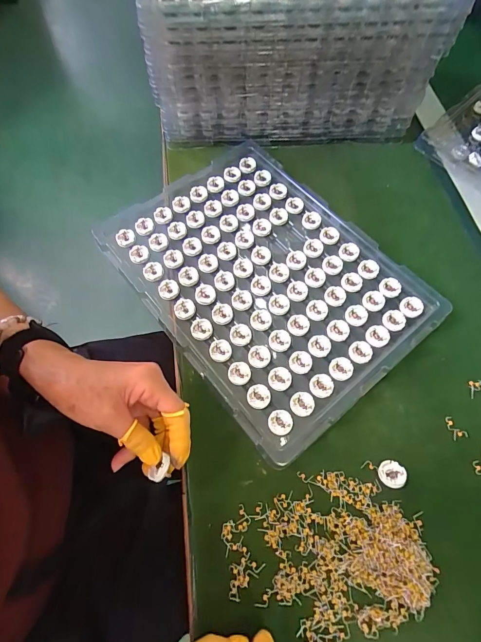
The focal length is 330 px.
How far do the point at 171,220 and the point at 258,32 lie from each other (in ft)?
0.73

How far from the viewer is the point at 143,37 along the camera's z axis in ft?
1.21

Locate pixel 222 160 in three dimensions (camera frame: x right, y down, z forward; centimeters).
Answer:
(-2.6, -22.7, 47.4)

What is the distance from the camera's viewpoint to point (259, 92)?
42.4 centimetres

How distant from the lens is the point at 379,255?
399 millimetres

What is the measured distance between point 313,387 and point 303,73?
1.217 ft

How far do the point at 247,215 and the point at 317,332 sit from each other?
17.7 centimetres

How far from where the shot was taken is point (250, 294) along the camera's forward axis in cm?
38.0

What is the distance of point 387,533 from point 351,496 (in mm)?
37

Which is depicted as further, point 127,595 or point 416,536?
point 127,595

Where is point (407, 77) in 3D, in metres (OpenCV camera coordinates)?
(0.207, -0.302, 0.416)

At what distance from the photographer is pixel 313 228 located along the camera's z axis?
0.42m

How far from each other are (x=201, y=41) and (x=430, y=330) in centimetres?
40.1

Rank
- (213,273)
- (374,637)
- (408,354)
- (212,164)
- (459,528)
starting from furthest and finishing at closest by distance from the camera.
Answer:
1. (212,164)
2. (213,273)
3. (408,354)
4. (459,528)
5. (374,637)

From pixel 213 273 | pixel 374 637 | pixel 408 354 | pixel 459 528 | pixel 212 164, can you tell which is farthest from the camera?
pixel 212 164

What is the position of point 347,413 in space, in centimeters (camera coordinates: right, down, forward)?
(10.6, 9.1, 33.0)

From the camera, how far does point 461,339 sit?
0.36 m

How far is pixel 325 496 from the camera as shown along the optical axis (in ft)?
0.99

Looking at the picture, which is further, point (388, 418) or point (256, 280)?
point (256, 280)

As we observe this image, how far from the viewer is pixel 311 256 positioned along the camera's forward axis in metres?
0.40

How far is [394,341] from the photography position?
13.99 inches

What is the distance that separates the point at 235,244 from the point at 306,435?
0.23 metres

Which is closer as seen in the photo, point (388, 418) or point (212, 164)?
point (388, 418)
